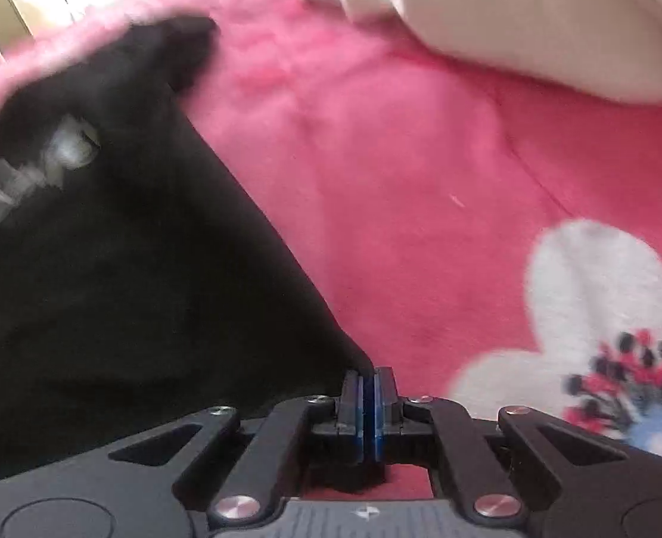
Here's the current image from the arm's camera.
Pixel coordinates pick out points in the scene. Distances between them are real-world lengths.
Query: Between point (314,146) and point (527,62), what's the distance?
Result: I get 6.7 in.
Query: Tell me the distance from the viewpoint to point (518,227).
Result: I'd estimate 9.2 in.
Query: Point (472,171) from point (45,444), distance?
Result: Roughly 12.0 in.
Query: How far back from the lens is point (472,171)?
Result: I'd estimate 10.2 in.
